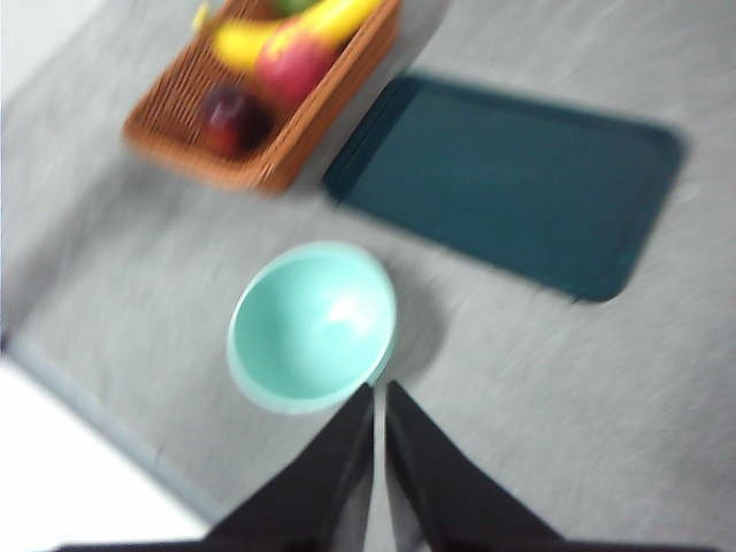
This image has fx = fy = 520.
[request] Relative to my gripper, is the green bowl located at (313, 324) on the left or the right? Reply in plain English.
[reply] Going by the photo, left.
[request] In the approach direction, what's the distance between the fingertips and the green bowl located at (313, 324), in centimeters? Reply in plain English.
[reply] Still 26.1cm.
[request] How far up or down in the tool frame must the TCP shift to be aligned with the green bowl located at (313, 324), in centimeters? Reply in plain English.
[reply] The gripper should go 11.2cm down.
